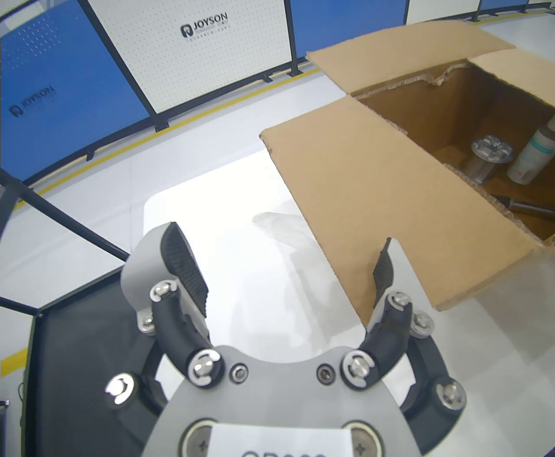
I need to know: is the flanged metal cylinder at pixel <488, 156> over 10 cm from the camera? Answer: yes
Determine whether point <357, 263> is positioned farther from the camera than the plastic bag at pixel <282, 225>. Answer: no
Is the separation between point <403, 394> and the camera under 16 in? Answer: yes
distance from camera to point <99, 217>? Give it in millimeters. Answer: 1397 mm
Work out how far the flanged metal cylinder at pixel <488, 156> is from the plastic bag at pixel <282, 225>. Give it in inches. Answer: 12.6 in
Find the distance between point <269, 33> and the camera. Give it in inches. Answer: 72.8 in
